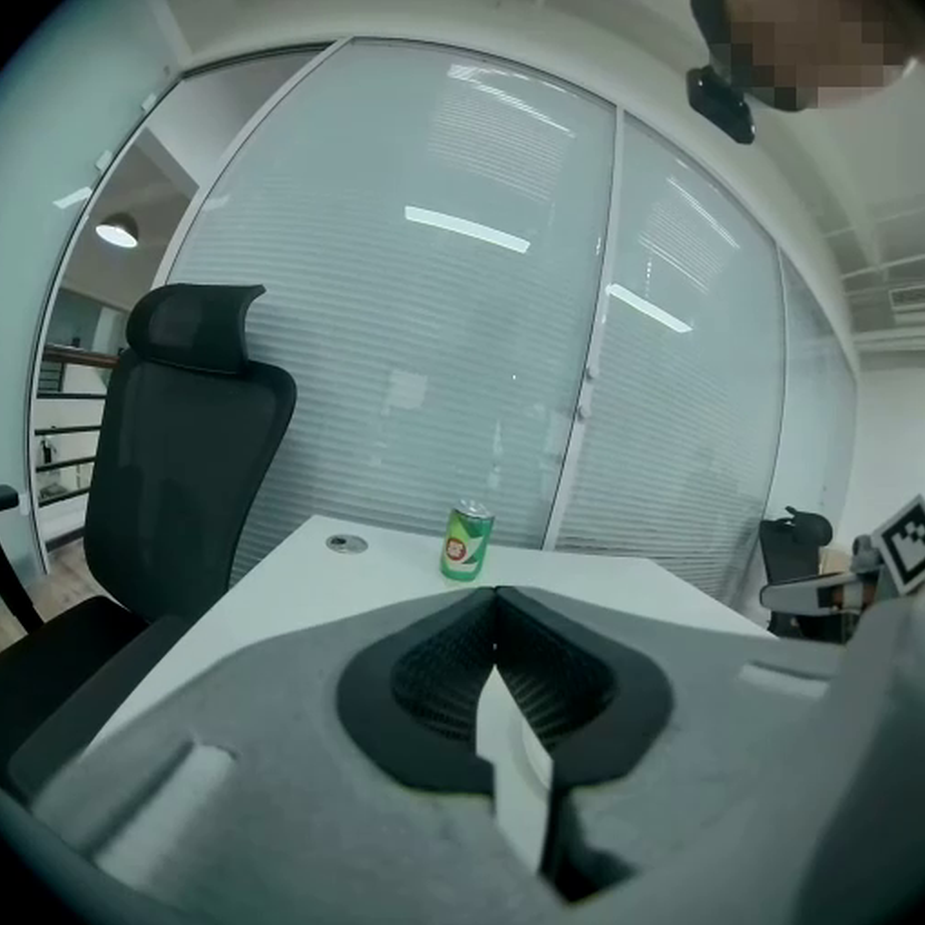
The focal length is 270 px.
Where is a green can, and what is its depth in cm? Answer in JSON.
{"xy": [467, 541], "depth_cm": 37.1}
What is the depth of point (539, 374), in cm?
59.8
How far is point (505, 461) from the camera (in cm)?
60.4
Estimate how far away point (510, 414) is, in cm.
59.3
